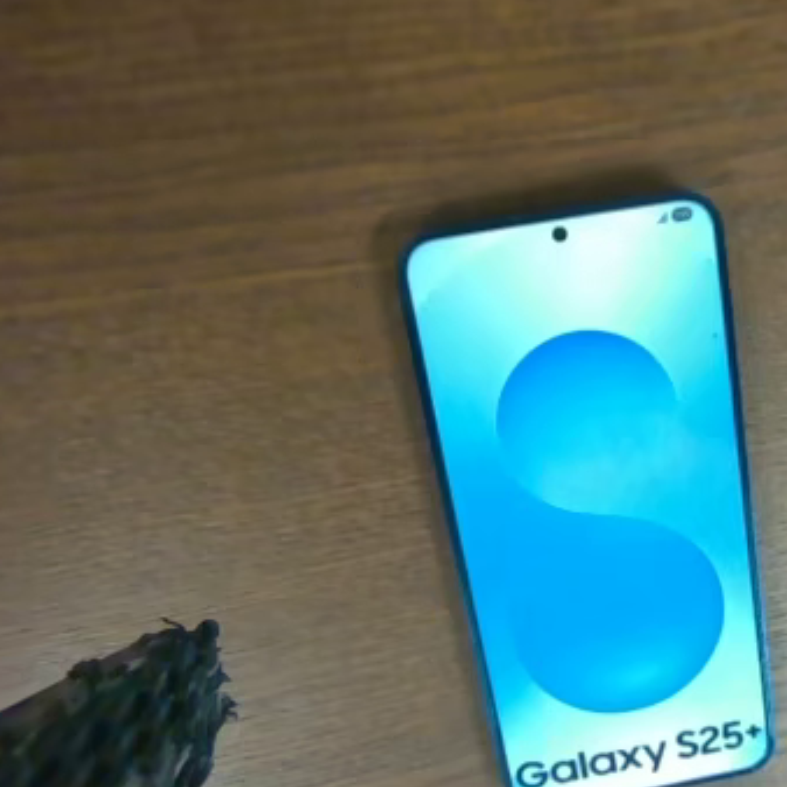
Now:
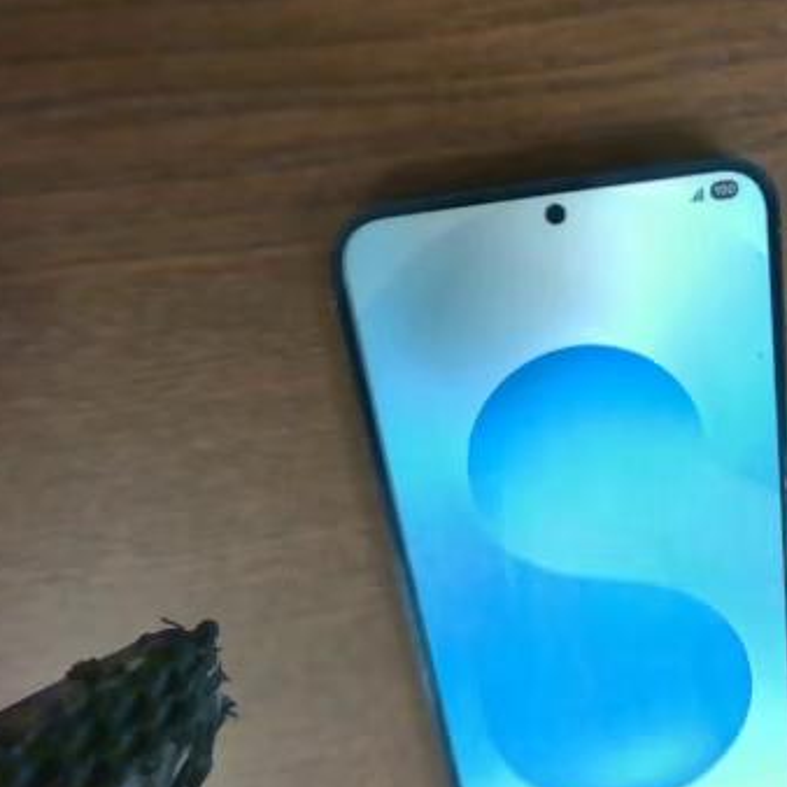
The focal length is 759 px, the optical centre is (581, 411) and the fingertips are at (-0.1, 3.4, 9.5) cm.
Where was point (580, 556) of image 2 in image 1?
[586, 498]
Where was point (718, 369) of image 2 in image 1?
[684, 347]
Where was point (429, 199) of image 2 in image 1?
[468, 225]
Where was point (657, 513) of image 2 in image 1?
[644, 462]
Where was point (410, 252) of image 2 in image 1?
[455, 264]
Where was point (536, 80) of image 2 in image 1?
[543, 139]
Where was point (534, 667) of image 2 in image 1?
[552, 591]
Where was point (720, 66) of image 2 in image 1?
[677, 127]
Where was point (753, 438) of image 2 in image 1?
[713, 401]
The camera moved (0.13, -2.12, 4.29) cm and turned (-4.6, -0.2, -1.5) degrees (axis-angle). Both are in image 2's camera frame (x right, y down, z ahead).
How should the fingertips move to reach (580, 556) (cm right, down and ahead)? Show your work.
In image 1: (586, 498)
Lens distortion: small
Without the rotation = (586, 498) rotated by (4.6, 0.2, 1.5) degrees = (587, 437)
Shift in y = 437 - 556 = -119 px
Pixels from centre = 437 - 411 = 26 px
Depth = (focal length * move down - pixels from centre * move ahead) / shift = (759 * (-2.12) - 26 * 4.29) / (-119) = (-1609.08 - 111.54) / (-119) = -1720.62 / (-119) = 14.5 cm
Right of the camera = (x - centre x) * depth / focal length = (580 - 581) * 14.5 / 759 = 0.0 cm
Down from the camera = (y - centre y) * depth / focal length = (556 - 411) * 14.5 / 759 = 2.8 cm
Offset = (right, down, depth) - fingertips = (0.0, 2.8, 14.5) - (-0.1, 3.4, 9.5) = (0.1, -0.6, 5.0) cm
Is that point where the fingertips would close? no
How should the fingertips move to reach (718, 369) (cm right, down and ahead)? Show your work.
In image 1: (684, 347)
Lens distortion: small
Without the rotation = (684, 347) rotated by (4.6, 0.2, 1.5) degrees = (690, 288)
Shift in y = 288 - 369 = -81 px
Pixels from centre = 288 - 411 = -123 px
Depth = (focal length * move down - pixels from centre * move ahead) / shift = (759 * (-2.12) - (-123) * 4.29) / (-81) = (-1609.08 - (-527.67)) / (-81) = -1081.41 / (-81) = 13.4 cm
Right of the camera = (x - centre x) * depth / focal length = (718 - 581) * 13.4 / 759 = 2.4 cm
Down from the camera = (y - centre y) * depth / focal length = (369 - 411) * 13.4 / 759 = -0.7 cm
Offset = (right, down, depth) - fingertips = (2.4, -0.7, 13.4) - (-0.1, 3.4, 9.5) = (2.5, -4.1, 3.9) cm
Is that point where the fingertips would close? no
